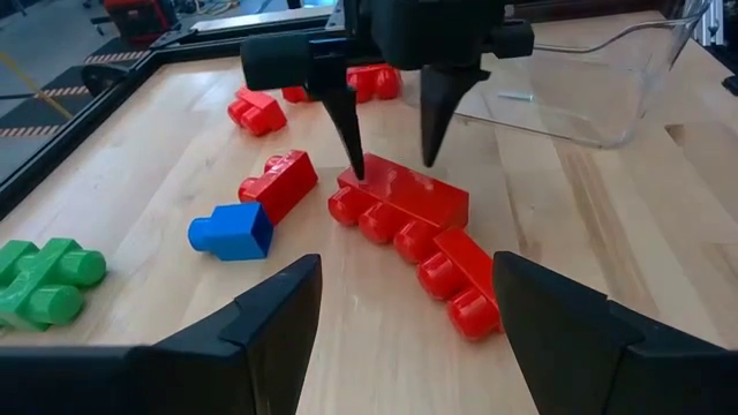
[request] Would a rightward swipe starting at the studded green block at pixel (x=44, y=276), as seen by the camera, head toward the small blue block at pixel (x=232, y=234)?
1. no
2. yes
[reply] 2
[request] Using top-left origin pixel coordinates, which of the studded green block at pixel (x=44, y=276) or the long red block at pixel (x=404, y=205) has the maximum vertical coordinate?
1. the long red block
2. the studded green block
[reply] 2
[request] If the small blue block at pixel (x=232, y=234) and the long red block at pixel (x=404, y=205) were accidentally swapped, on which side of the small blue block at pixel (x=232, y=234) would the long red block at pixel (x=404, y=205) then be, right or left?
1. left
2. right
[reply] 1
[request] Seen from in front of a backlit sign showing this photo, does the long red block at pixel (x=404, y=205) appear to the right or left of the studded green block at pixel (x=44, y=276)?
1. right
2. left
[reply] 1
